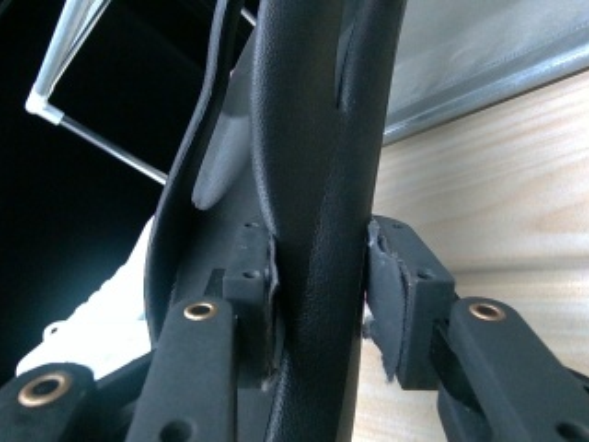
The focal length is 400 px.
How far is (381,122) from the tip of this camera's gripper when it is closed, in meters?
0.040

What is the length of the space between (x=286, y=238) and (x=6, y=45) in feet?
4.432

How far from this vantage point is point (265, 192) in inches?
3.74

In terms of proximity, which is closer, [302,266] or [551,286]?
[302,266]

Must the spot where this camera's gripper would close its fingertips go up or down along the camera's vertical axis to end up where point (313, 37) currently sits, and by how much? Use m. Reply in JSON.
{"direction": "up", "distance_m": 0.049}

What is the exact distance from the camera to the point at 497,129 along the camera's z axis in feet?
0.673

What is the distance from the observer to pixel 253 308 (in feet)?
0.246

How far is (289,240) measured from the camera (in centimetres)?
9.5

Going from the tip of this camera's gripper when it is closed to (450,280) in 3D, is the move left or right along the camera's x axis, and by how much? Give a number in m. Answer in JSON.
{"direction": "right", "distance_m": 0.022}

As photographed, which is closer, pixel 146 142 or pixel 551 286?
pixel 551 286

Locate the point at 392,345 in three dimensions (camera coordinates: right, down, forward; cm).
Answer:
(2.0, 2.5, 8.2)

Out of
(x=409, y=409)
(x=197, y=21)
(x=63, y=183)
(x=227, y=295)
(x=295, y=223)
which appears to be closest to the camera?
(x=227, y=295)

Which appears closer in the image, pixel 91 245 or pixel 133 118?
pixel 91 245

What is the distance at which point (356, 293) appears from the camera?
9.4 centimetres

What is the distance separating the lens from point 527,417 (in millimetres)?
48

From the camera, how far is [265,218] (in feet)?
0.315

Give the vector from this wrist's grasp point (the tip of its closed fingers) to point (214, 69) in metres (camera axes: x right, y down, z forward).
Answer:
(-0.038, -0.066, 0.044)

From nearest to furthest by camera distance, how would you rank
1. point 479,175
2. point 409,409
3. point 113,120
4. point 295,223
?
1. point 295,223
2. point 409,409
3. point 479,175
4. point 113,120

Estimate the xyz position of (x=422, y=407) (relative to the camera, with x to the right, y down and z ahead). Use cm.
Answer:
(5.5, 8.0, 17.2)

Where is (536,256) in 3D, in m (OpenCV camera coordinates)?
(0.098, 0.015, 0.164)

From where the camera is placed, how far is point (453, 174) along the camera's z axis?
214mm

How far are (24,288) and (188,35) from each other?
1052 mm

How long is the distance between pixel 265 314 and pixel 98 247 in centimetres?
125.0

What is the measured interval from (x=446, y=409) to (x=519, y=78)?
0.601ft

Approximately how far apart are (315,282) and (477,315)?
3.6 centimetres

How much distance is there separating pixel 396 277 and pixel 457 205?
138 mm

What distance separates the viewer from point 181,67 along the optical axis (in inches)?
58.60
